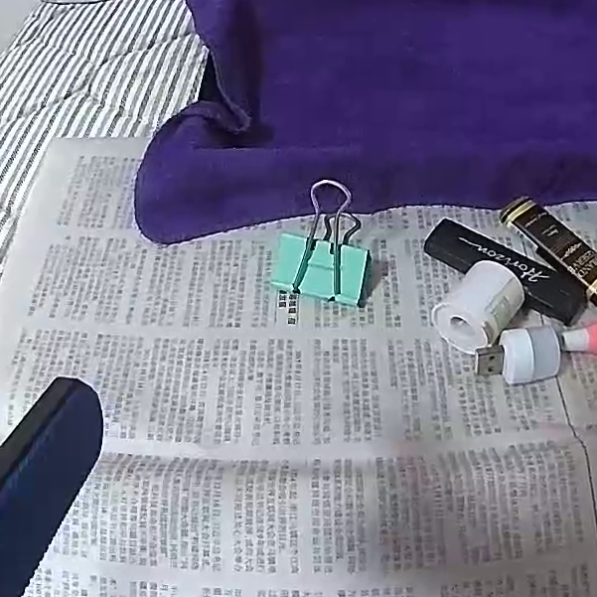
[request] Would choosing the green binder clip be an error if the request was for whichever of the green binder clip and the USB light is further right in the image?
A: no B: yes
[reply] B: yes
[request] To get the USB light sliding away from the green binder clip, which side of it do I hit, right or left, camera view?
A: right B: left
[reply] B: left
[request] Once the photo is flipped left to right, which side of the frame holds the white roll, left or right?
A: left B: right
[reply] A: left
